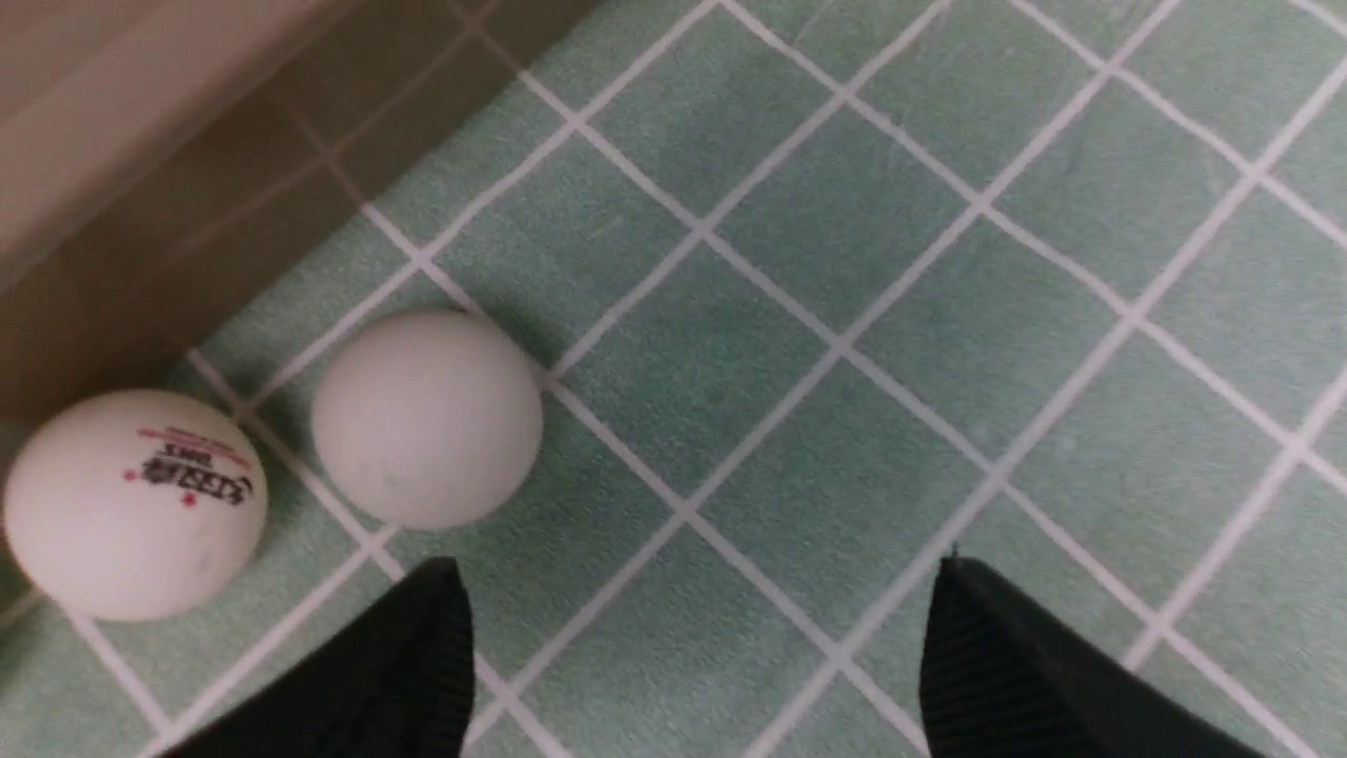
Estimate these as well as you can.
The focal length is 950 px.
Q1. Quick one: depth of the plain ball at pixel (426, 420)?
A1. 16.2 cm

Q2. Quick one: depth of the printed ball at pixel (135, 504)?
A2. 14.9 cm

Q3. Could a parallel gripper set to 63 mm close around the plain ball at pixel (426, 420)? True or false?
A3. True

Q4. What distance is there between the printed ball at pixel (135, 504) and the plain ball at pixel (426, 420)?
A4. 4.6 cm

